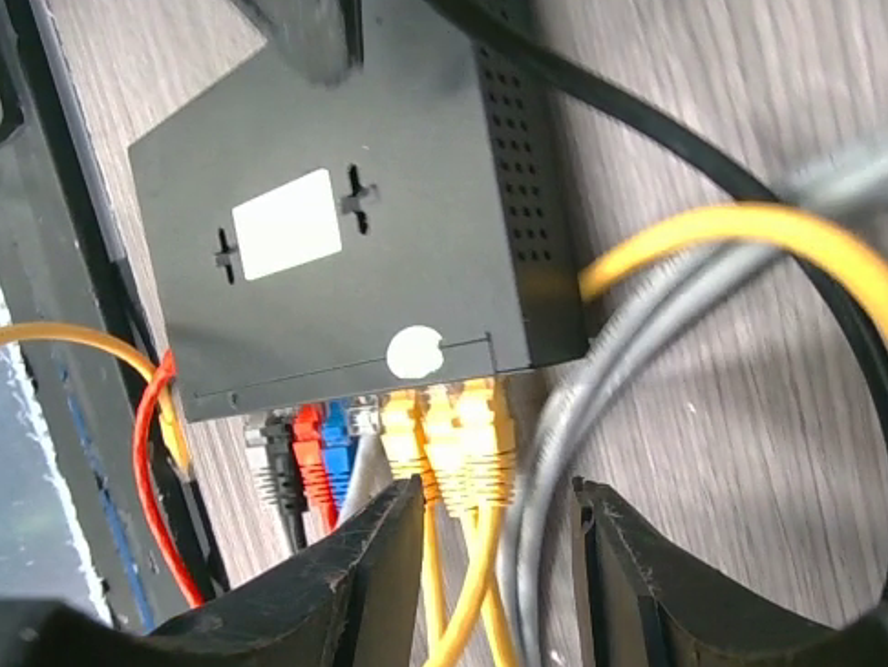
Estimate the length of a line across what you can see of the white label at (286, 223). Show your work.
Physical size ≈ 2.2 cm
Endpoints: (275, 189), (300, 263)
Apparent size = √((300 − 275)² + (263 − 189)²) = 78 px
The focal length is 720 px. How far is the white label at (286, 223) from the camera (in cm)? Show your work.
Distance = focal length × physical size ÷ apparent size = 720 × 2.2 ÷ 78 = 20.3 cm
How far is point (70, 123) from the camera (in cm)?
33.7
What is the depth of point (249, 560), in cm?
32.3
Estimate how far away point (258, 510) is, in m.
0.307
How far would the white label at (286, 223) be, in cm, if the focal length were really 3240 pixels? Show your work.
Distance = focal length × physical size ÷ apparent size = 3240 × 2.2 ÷ 78 = 91.4 cm
